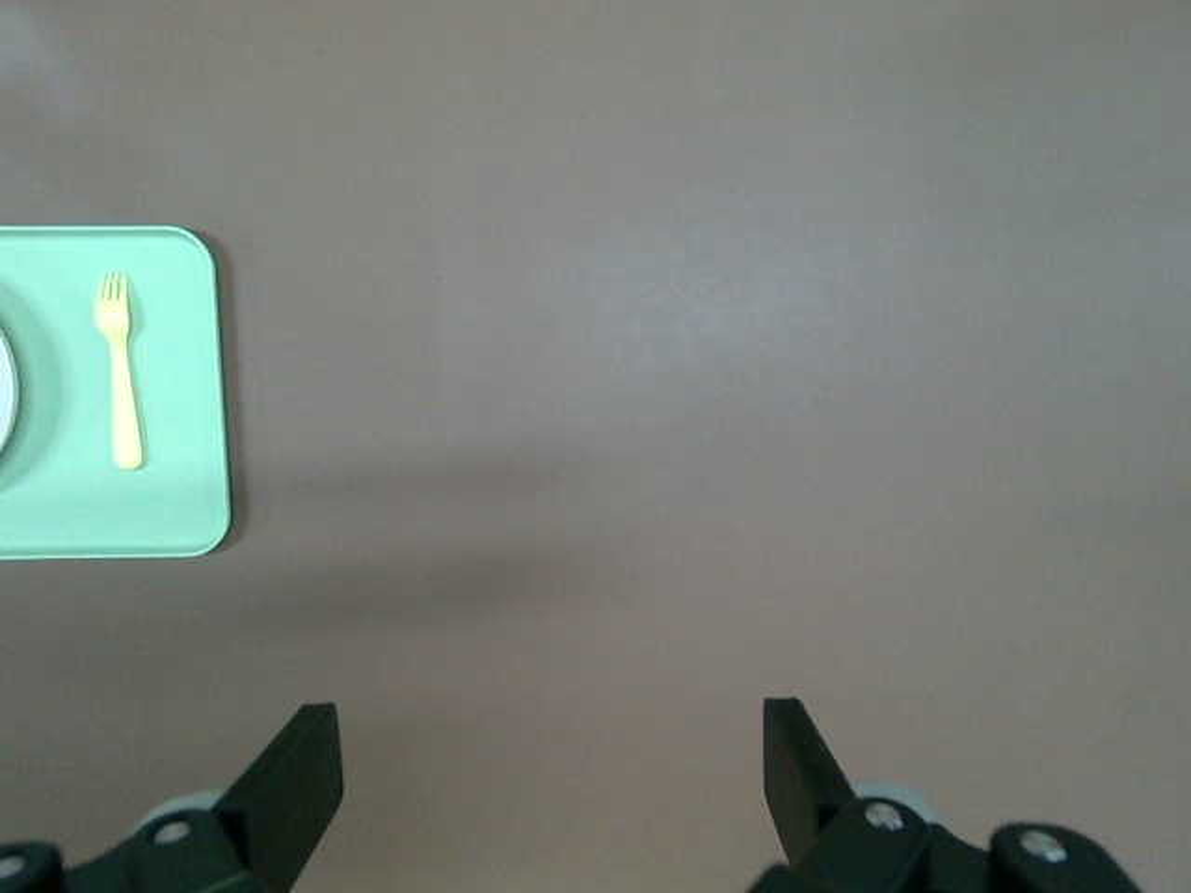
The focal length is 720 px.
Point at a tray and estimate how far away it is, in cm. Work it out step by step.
Location: (67, 503)
Edge pixels: (115, 227), (115, 557)
Span in the image = 557 - 227 = 330 px
Real span: about 26.7 cm
Distance from the camera = focal length * real span / span in the image = 720 * 26.7 / 330 = 58.3 cm
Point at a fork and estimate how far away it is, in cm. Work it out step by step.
Location: (114, 324)
Edge pixels: (109, 274), (126, 470)
Span in the image = sqrt((126 - 109)^2 + (470 - 274)^2) = 197 px
Real span: about 15.8 cm
Distance from the camera = focal length * real span / span in the image = 720 * 15.8 / 197 = 57.7 cm
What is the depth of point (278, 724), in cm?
61.2
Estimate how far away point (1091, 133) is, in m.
0.57
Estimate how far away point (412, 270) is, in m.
0.58
